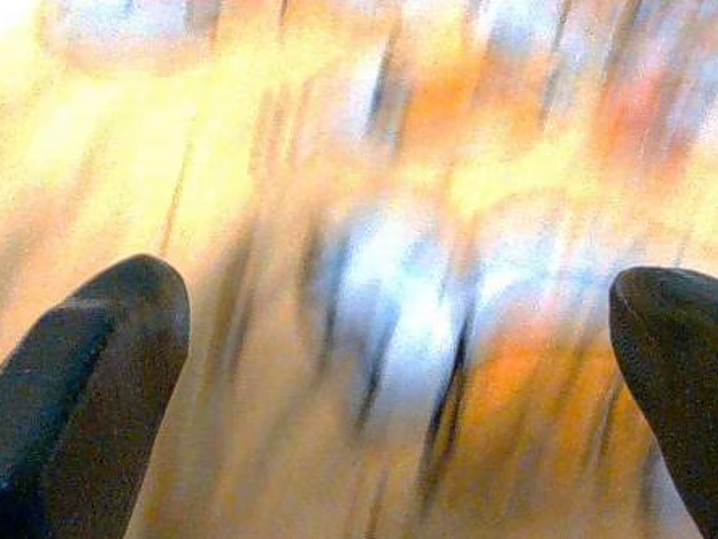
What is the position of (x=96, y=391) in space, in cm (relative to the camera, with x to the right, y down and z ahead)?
(-2.8, 1.3, 7.1)

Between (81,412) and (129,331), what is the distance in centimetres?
1.4

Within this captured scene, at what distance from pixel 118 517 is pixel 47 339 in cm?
2.3

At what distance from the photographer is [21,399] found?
6.7 centimetres

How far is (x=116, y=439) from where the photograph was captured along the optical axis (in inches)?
3.02

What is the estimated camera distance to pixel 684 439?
0.292 ft

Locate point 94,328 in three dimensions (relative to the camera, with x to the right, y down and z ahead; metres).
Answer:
(-0.030, 0.007, 0.074)

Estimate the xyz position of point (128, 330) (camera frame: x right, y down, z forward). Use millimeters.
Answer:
(-28, 7, 80)

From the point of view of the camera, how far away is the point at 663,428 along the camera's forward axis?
94 millimetres

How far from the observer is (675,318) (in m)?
0.089

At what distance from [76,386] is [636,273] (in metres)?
0.082

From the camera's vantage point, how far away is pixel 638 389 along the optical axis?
10.2cm

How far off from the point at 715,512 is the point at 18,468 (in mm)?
81

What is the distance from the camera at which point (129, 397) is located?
80 mm

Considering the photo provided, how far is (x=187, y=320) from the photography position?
0.113m

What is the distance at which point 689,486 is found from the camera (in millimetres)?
90
